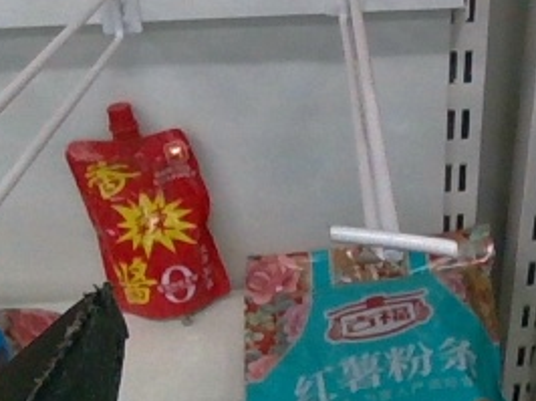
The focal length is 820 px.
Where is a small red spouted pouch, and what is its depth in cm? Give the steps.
Position in the image: (142, 184)
Edge pixels: (95, 228), (205, 191)
Apparent span = √((205 − 95)² + (228 − 191)²) = 116 px
Real span ≈ 8.8 cm
Depth = focal length × real span / apparent span = 820 × 8.8 / 116 = 62.2 cm
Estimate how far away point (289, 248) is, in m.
0.66
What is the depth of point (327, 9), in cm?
52.5
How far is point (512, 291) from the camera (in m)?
0.70
